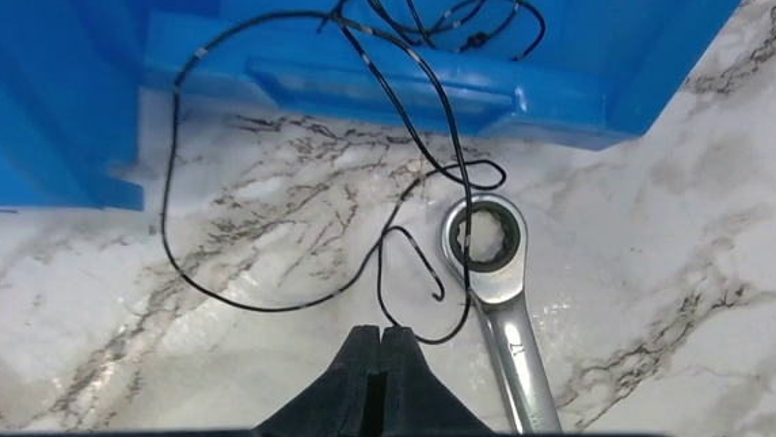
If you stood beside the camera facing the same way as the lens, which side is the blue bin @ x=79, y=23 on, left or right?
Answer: Left.
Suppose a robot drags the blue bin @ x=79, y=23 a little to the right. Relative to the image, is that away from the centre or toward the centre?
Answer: Toward the centre.
